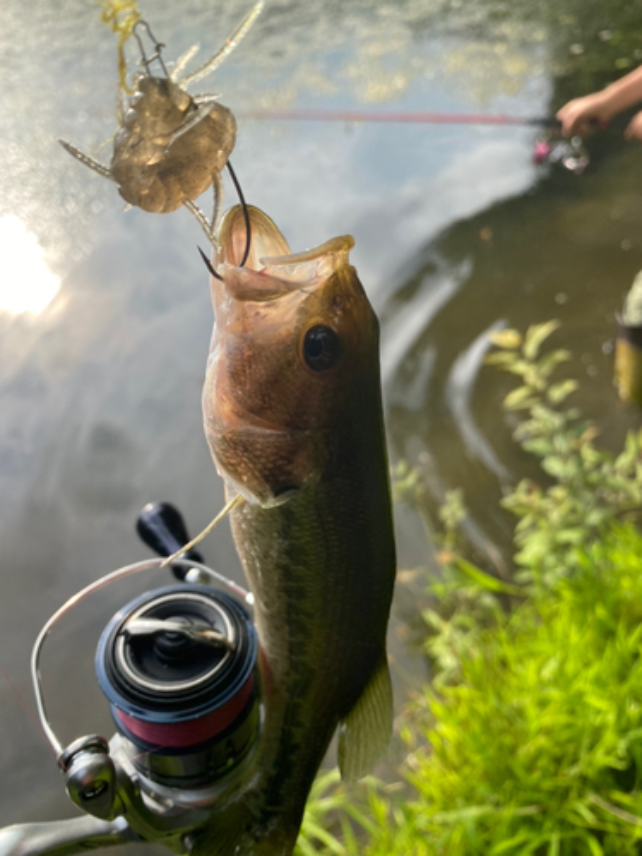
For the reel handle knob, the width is 14 mm.
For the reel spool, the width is 41 mm.
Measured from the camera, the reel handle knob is 288 mm away.
